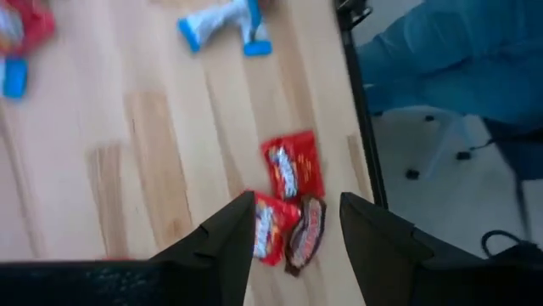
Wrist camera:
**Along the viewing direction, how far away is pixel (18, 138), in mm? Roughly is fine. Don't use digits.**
two hundred fifty millimetres

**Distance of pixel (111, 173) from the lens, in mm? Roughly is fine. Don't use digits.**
two hundred seventy-three millimetres

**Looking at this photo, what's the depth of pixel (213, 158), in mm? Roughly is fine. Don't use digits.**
three hundred six millimetres

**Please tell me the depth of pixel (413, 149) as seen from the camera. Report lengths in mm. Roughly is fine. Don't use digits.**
one thousand four hundred twenty-seven millimetres

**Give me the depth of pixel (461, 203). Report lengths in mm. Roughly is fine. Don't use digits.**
one thousand five hundred thirty millimetres

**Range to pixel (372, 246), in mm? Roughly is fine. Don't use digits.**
seventy-nine millimetres

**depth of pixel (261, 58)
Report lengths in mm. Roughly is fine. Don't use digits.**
three hundred thirty-one millimetres

